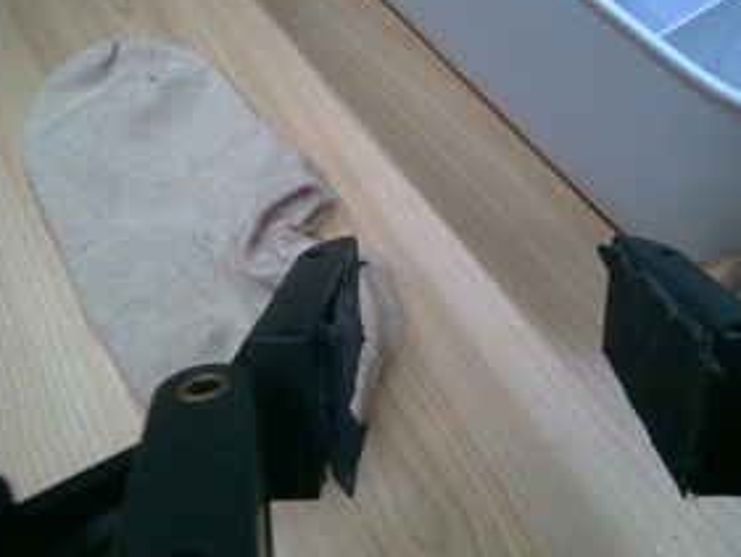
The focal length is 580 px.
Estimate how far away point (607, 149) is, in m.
0.169
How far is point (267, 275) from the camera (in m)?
0.180
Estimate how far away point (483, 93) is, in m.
0.220
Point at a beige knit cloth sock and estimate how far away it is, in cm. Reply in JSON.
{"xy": [185, 199], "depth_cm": 20.2}
